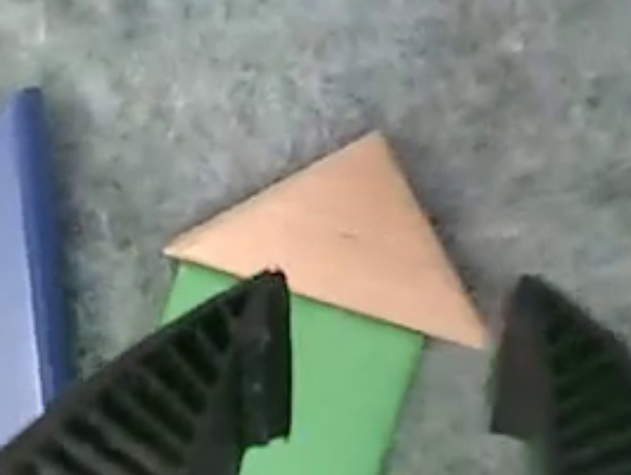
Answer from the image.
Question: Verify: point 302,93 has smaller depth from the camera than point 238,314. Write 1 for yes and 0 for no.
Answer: 0

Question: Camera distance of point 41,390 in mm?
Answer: 159

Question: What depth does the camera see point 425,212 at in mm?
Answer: 158

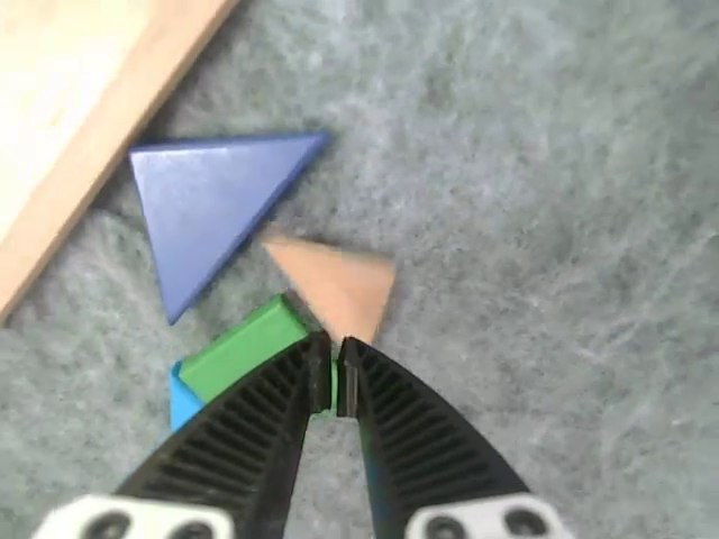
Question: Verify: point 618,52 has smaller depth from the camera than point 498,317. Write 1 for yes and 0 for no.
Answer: 1

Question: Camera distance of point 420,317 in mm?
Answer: 152

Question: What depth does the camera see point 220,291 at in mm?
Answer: 147

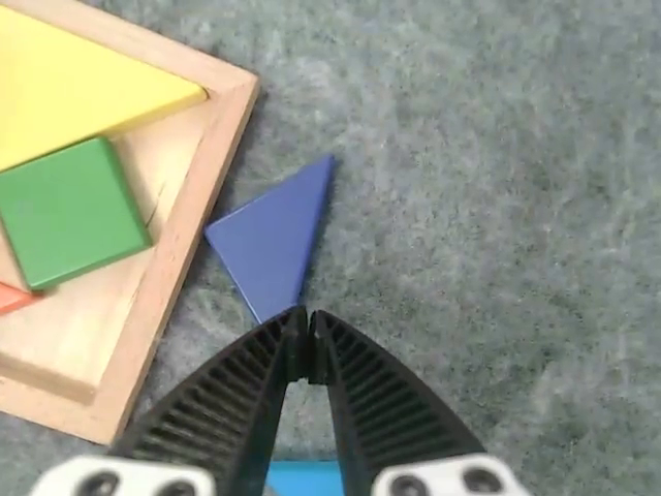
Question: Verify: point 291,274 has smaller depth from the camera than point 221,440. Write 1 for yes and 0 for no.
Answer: 0

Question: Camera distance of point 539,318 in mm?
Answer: 163

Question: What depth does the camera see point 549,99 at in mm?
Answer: 168

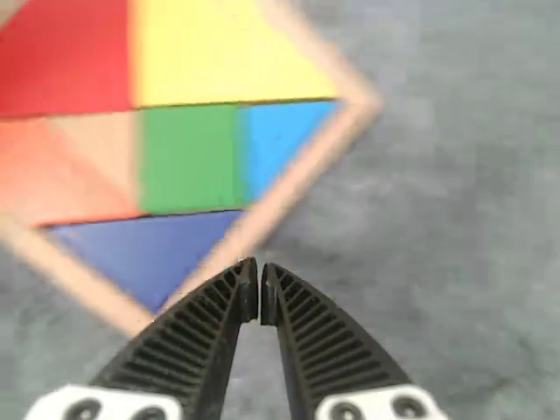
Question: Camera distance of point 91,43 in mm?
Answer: 142

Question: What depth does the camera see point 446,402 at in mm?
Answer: 169

